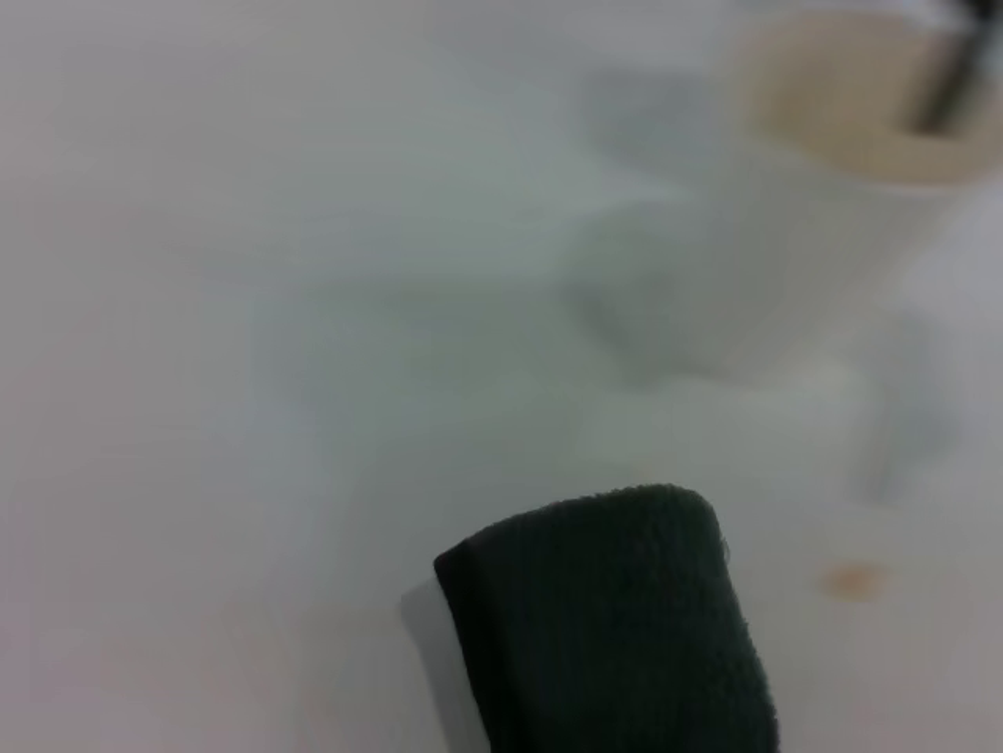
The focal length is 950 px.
Looking at this picture, how long is the stain at (x=858, y=581)?
=> ~16 millimeters
Hey, how wide's the stain at (x=858, y=581)?
=> ~10 millimeters
What depth does the camera see the stain at (x=858, y=581) at?
=> ~243 millimeters
